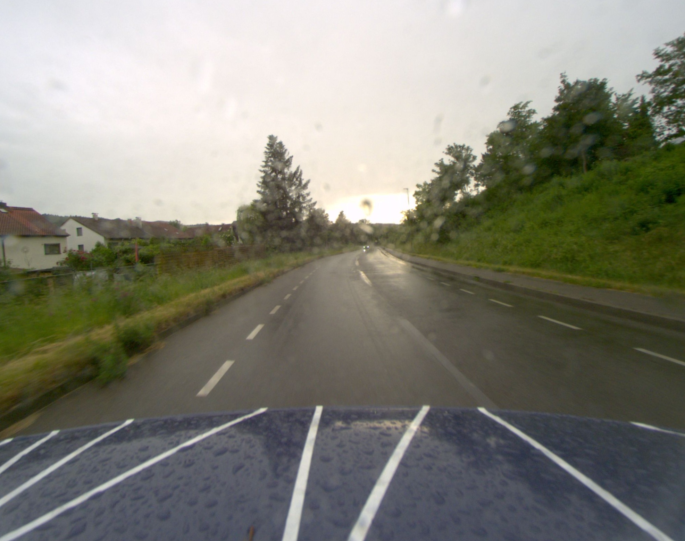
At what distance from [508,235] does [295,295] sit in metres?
14.8

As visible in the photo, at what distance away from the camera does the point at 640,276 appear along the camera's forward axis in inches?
373

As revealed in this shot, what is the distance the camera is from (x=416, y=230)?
64066mm

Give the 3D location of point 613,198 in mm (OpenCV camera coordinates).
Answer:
(11779, -3194, 14601)

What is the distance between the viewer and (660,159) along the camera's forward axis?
17.3 meters

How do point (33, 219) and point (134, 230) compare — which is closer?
point (33, 219)

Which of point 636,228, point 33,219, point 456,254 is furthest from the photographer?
point 33,219

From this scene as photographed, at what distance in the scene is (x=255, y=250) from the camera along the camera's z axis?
29.7 metres

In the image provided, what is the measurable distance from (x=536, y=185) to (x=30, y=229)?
50.5m

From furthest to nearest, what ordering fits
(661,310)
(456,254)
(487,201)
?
(487,201) → (456,254) → (661,310)

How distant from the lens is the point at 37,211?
35128 mm

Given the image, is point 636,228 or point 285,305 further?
point 636,228

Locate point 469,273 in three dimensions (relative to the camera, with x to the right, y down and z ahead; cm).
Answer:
(569, 9, 1497)

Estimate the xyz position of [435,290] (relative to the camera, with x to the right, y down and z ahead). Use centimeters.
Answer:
(307, 66, 1098)

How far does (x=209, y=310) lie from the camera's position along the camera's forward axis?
7348mm

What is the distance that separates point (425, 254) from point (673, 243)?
22.6 meters

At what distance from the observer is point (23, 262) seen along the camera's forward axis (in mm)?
30221

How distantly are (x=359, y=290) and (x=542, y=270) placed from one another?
7910 mm

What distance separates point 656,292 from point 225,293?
432 inches

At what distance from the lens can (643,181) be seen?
1310 centimetres

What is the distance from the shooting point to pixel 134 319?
6.09m

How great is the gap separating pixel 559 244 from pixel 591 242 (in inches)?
43.8

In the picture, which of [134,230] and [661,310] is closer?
[661,310]
